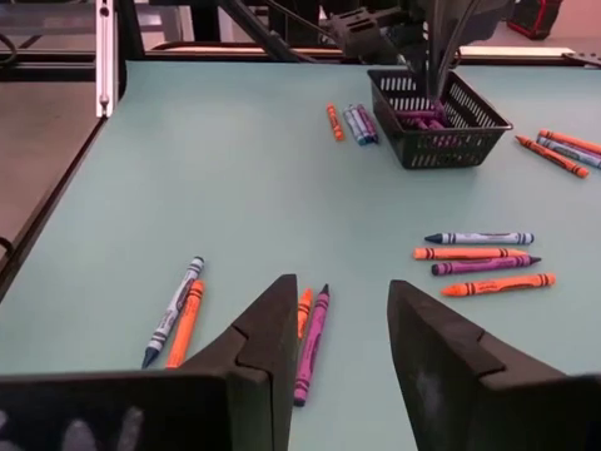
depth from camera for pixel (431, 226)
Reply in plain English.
The estimated depth of pixel (431, 226) from the camera is 34.7 centimeters.
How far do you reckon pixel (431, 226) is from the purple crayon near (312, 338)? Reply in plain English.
The distance from pixel (431, 226) to the purple crayon near (312, 338) is 15.7 centimeters.
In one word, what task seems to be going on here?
Sorting
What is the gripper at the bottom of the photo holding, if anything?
Nothing, its jaws are open.
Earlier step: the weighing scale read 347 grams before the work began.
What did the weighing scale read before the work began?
The scale read 347 grams.
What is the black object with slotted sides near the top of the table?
It is a small plastic basket.
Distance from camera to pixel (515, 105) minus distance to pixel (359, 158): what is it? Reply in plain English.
The depth of pixel (515, 105) exceeds that of pixel (359, 158) by 11.2 centimeters.
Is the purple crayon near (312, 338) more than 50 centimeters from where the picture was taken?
no
